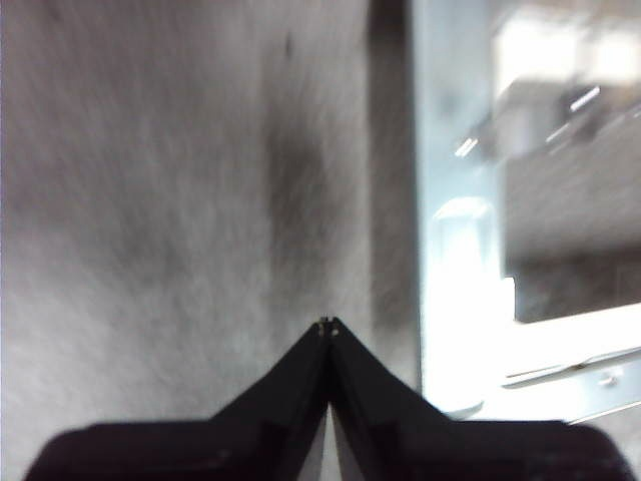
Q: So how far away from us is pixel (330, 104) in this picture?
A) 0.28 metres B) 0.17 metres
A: B
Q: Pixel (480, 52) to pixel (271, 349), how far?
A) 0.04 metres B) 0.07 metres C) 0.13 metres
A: C
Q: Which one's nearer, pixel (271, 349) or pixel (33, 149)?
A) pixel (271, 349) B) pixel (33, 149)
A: B
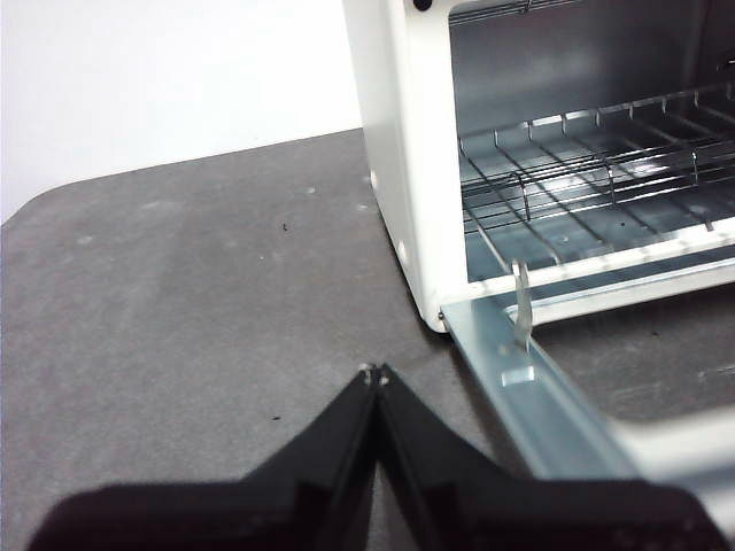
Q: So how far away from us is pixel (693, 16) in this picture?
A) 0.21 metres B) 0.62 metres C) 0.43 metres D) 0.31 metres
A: C
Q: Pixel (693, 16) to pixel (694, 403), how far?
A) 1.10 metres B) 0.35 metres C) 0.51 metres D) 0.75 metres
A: B
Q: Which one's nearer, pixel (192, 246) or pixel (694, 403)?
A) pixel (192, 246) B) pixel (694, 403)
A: B
